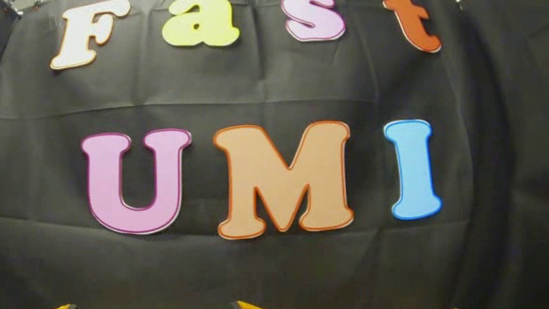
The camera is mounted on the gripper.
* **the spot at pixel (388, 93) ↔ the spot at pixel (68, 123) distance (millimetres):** 885
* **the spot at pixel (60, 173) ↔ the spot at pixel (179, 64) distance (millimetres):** 473
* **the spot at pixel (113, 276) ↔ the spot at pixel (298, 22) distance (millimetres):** 918
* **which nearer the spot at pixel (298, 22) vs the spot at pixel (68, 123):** spot at pixel (68, 123)
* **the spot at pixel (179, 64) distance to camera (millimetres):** 742
